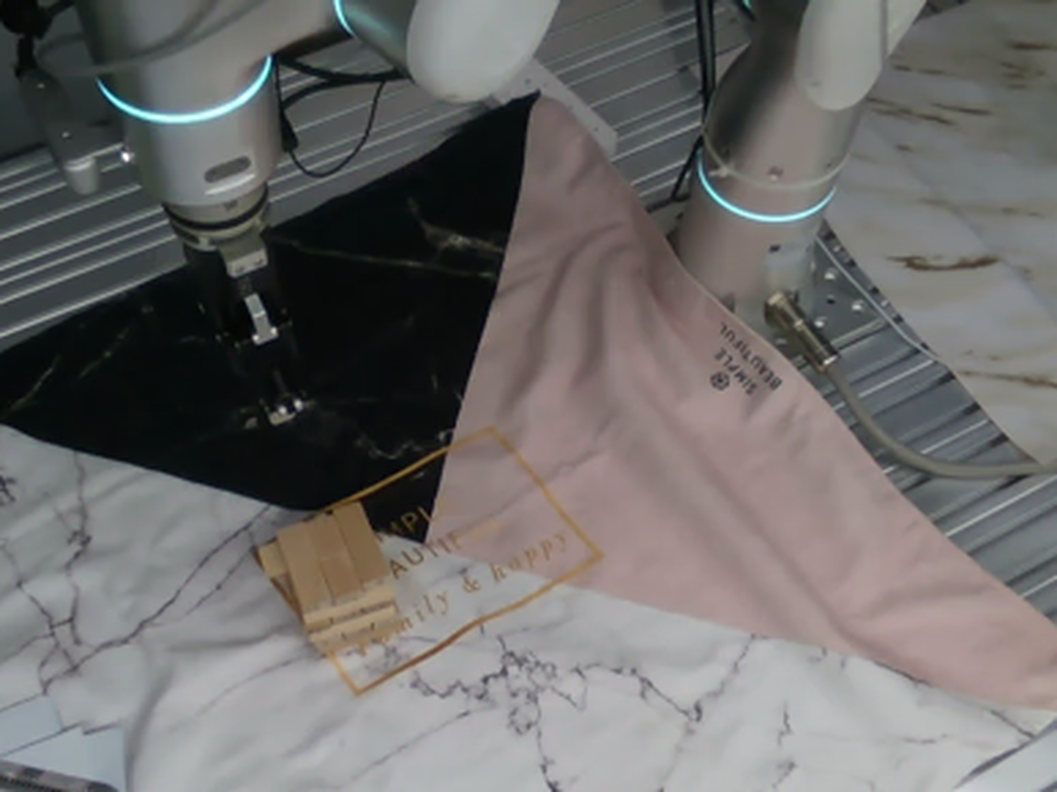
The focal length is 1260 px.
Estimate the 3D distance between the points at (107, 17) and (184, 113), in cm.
6.8
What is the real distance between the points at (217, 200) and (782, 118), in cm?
48.8
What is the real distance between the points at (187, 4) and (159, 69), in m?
0.045
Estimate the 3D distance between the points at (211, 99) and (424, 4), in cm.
14.1
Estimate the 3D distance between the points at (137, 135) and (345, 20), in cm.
14.0
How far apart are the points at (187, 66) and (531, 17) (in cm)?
18.6
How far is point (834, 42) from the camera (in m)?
0.922
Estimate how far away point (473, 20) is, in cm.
63.9
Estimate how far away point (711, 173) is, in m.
1.107
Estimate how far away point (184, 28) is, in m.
0.656
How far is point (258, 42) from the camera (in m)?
0.706
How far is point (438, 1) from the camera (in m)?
0.632
